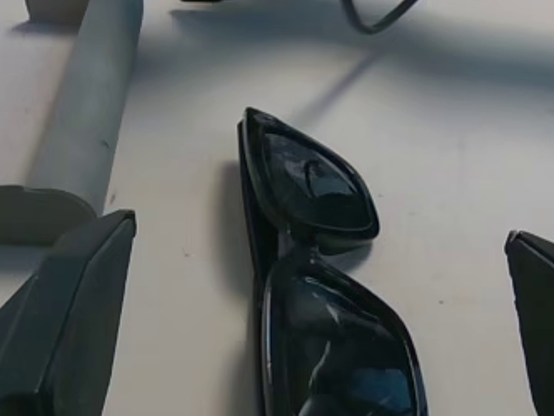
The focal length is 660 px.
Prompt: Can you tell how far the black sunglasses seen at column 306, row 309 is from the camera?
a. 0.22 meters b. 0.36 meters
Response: a

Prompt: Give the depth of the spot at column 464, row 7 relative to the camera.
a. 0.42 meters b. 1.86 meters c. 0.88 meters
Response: a

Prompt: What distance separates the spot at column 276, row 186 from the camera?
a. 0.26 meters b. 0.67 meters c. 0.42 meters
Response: a

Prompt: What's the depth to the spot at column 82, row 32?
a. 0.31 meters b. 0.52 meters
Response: a

